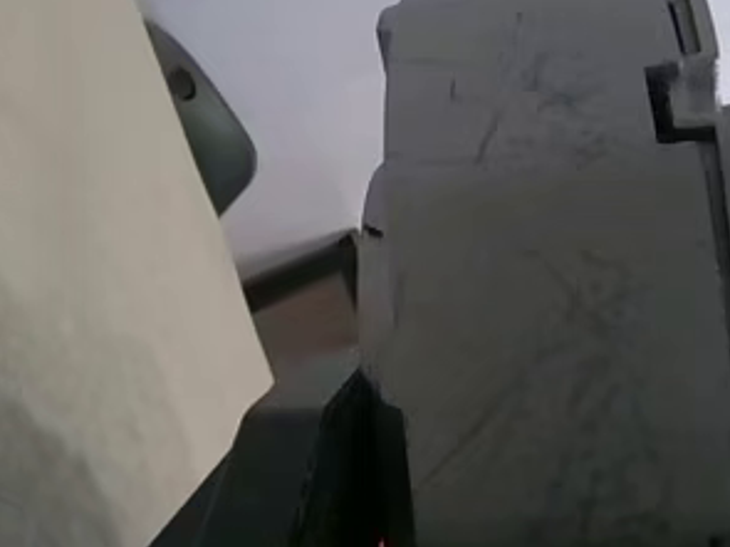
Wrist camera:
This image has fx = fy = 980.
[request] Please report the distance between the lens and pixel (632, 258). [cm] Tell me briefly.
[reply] Roughly 8.5 centimeters.
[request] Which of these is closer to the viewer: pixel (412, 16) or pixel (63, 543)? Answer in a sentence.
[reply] The closer one is pixel (412, 16).
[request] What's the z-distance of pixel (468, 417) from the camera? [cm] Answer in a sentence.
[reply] It's about 8.3 centimeters away.
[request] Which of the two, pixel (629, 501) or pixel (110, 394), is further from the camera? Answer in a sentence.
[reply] That would be pixel (110, 394).
